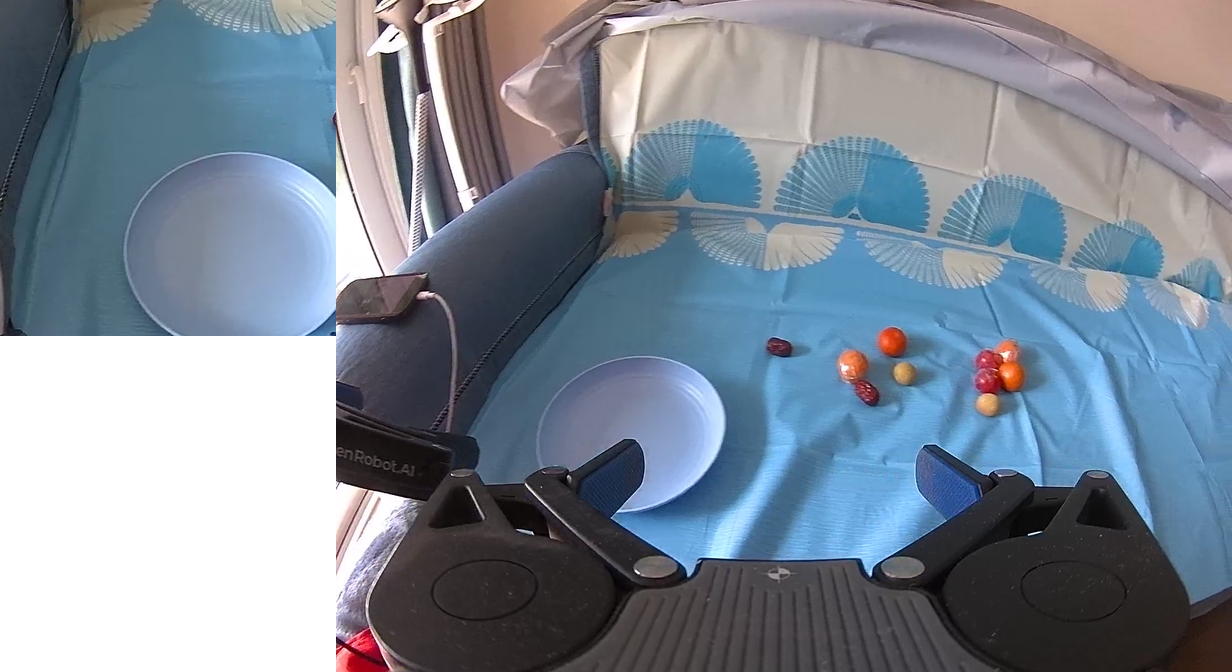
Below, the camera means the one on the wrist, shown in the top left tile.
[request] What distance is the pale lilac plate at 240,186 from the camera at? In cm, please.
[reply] Close to 41.9 cm.
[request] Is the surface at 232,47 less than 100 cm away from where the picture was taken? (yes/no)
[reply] Yes.
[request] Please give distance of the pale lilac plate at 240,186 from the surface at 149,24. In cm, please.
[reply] The distance is about 32.5 cm.
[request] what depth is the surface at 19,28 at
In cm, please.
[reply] That's 49.3 cm.
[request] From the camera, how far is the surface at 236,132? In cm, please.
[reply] 47.9 cm.
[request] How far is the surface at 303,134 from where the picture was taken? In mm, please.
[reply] About 468 mm from the camera.
